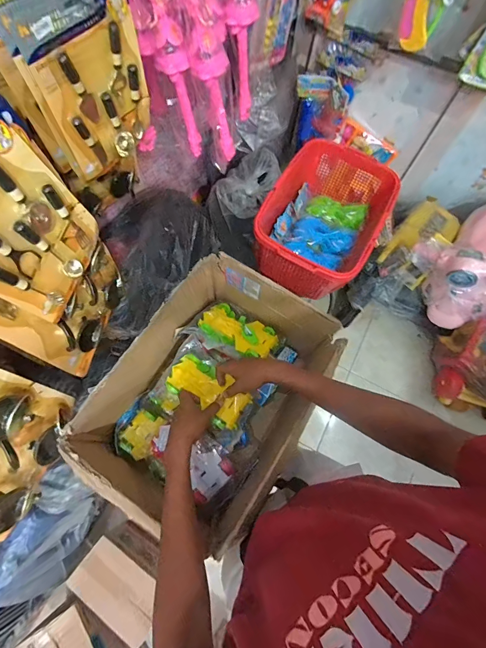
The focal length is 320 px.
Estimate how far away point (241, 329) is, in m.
0.687
